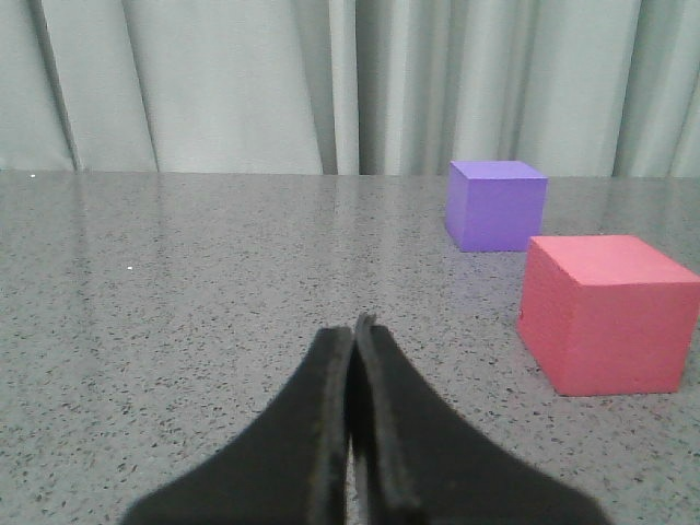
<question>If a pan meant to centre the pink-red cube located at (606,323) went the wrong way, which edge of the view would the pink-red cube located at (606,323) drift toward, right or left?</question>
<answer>right</answer>
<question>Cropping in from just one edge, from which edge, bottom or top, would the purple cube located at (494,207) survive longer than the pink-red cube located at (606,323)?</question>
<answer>bottom</answer>
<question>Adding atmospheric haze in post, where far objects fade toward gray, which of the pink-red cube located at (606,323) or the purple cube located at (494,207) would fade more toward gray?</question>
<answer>the purple cube</answer>
